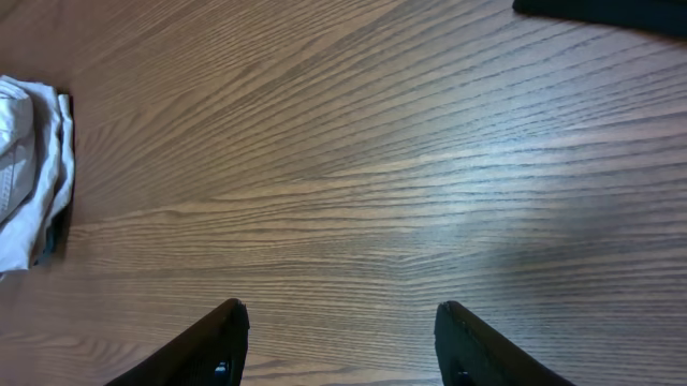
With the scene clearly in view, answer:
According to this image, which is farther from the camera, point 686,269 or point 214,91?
point 214,91

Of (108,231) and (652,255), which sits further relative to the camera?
(108,231)

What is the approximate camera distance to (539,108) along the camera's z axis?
0.222m

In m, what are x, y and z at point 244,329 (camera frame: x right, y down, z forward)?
(-0.026, 0.038, 0.095)

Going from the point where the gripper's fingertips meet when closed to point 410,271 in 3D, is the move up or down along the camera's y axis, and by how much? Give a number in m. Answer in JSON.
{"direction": "down", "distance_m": 0.026}

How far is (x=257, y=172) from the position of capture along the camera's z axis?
0.333m

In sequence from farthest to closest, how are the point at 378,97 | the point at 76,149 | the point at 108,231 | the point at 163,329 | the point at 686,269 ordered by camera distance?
the point at 76,149, the point at 108,231, the point at 163,329, the point at 378,97, the point at 686,269

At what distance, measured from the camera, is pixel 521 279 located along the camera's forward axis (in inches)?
9.05

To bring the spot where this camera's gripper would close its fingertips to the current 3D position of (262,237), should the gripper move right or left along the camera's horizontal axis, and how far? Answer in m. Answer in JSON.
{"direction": "left", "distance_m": 0.074}

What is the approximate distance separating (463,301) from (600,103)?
154 millimetres

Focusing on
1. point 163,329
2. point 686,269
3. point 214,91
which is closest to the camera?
point 686,269

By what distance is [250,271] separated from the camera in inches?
13.42

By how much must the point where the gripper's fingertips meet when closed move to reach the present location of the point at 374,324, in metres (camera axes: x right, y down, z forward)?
(0.027, 0.072, 0.185)

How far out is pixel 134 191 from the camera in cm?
42.7

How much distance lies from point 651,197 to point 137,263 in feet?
1.615

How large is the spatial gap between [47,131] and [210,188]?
30.6 centimetres

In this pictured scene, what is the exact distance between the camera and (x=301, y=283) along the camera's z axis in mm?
313

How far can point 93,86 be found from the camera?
46.4 cm

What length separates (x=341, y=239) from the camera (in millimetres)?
292

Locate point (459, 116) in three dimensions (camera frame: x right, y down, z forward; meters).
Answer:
(0.084, -0.053, 0.245)

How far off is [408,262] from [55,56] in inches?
23.38

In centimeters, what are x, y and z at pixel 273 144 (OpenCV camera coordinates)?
(-6.2, -4.4, 32.4)

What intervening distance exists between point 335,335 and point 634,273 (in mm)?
214

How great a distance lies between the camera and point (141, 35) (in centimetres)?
41.4

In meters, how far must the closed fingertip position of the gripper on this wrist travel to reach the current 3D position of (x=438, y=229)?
0.175

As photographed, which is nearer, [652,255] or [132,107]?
[652,255]

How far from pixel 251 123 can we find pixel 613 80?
0.918ft
